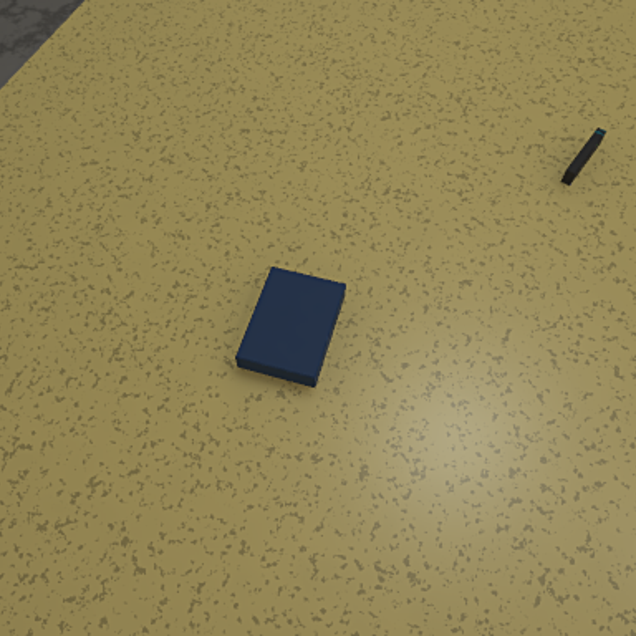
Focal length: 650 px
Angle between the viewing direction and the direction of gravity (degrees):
31
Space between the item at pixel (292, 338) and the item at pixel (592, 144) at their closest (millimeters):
181
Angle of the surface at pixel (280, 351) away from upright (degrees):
90
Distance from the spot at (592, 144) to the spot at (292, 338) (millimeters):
263
